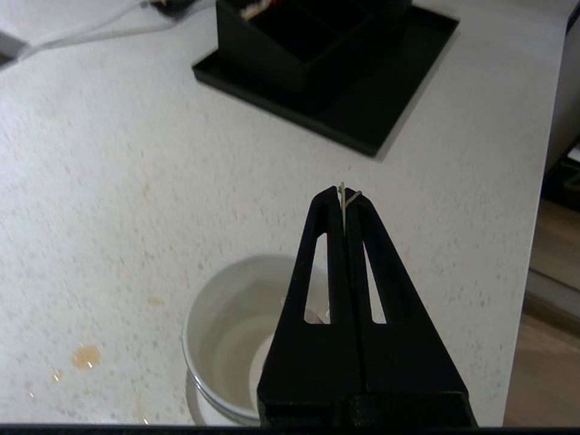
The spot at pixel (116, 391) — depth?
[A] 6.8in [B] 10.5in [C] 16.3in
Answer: B
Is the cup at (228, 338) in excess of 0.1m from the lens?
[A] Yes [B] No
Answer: A
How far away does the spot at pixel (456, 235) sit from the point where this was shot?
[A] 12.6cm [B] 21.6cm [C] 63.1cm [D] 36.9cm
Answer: D
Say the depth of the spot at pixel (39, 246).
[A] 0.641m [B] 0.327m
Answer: B
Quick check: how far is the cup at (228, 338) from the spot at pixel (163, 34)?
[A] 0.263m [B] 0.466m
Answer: B
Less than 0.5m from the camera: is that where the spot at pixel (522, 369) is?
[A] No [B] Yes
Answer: A
